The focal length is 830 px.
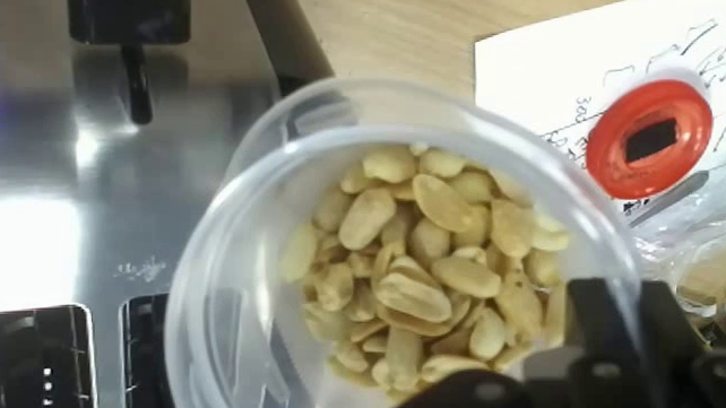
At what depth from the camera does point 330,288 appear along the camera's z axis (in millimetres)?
201

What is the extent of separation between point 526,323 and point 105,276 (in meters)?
0.153

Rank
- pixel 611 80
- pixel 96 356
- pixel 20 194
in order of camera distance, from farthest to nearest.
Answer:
pixel 611 80
pixel 96 356
pixel 20 194

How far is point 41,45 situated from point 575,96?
371 mm

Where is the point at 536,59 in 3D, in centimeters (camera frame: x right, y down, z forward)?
(10.8, -9.1, 51.2)

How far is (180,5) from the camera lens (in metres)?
0.264

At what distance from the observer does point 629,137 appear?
57.3 cm

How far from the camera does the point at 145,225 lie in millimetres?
275

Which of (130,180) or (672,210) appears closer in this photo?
(130,180)

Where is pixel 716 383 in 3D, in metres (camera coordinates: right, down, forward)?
(0.053, 0.027, 0.118)

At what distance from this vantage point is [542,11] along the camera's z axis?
490 mm

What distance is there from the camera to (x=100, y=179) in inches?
10.24

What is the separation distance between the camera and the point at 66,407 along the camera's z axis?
0.324m

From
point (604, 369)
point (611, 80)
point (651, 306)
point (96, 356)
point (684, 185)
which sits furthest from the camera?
point (684, 185)

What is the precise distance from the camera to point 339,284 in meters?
0.201

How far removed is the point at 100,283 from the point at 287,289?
104 millimetres

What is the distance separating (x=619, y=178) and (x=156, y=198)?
41.5 centimetres

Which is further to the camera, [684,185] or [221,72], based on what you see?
[684,185]

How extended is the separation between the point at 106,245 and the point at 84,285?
0.061 feet

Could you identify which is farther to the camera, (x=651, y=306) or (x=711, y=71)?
(x=711, y=71)

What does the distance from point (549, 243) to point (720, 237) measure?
1.907ft

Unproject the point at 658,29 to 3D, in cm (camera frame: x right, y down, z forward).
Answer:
(19.3, -11.4, 52.6)

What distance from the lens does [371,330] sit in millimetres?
203
